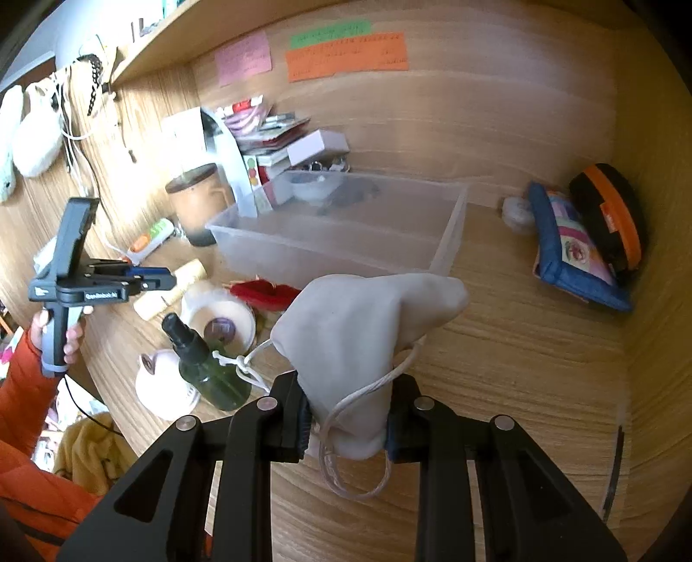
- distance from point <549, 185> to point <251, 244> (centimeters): 42
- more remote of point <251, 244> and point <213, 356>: point <251, 244>
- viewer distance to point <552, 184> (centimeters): 28
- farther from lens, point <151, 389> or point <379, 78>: point <379, 78>
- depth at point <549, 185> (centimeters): 29
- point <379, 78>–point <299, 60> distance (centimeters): 15
